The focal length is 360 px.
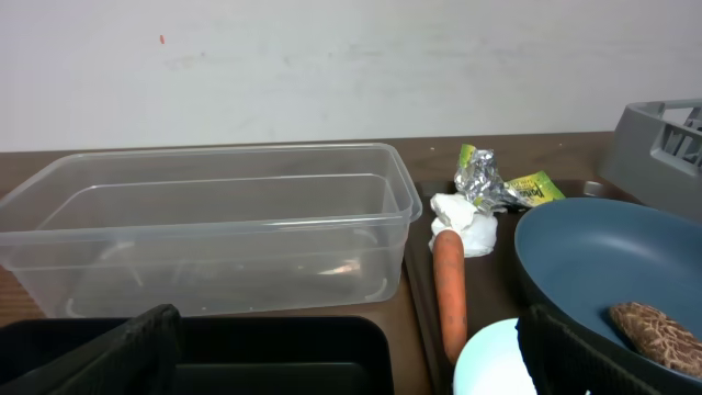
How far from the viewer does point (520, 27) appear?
0.550m

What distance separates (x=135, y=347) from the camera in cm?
7.5

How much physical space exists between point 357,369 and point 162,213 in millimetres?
255

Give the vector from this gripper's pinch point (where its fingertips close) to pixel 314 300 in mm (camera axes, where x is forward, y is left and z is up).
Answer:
(203, 32, -52)

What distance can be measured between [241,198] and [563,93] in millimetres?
568

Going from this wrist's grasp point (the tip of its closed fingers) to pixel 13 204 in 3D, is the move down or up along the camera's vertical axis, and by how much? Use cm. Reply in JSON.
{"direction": "up", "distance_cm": 2.9}

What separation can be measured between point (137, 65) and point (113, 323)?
0.425 metres

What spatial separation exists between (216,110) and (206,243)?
379mm

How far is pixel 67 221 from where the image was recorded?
0.319 m

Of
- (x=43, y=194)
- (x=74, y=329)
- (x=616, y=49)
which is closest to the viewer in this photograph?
(x=74, y=329)

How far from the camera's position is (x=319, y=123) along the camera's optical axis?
595 mm

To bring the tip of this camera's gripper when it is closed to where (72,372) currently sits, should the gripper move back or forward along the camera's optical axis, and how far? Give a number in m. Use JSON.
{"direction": "back", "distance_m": 0.035}

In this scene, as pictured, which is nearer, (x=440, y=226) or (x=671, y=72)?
(x=440, y=226)

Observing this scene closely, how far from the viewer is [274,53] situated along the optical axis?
53.1 centimetres

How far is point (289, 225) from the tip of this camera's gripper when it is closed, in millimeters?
156

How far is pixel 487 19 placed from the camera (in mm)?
538

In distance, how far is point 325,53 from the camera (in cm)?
53.8

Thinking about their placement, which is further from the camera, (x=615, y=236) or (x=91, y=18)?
(x=91, y=18)

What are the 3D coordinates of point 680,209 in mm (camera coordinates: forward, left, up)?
(409, -379, -13)

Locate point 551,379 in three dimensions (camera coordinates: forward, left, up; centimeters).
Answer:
(8.4, -4.7, -4.3)

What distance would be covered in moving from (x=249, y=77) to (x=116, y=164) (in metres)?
0.264

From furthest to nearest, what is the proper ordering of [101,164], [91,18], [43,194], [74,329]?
[91,18] > [101,164] > [43,194] > [74,329]

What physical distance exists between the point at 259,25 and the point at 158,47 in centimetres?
15.0

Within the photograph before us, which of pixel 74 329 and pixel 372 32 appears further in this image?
pixel 372 32

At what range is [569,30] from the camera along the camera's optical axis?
0.559 m

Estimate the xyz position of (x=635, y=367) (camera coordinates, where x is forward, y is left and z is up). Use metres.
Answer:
(0.062, -0.050, -0.030)

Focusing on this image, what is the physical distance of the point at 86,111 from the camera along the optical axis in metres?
0.548
